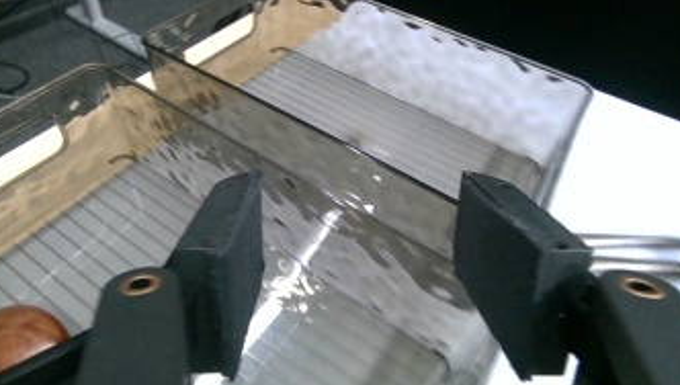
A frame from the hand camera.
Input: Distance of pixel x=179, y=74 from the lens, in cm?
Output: Approx. 27.0 cm.
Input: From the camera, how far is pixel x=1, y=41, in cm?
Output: Approx. 145.2 cm.
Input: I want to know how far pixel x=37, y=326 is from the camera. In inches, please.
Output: Approx. 8.5 in.
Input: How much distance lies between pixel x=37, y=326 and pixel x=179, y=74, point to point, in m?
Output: Approx. 0.159 m.
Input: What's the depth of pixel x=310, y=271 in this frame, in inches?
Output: Approx. 10.4 in.
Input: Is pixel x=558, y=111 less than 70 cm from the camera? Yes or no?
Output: Yes.
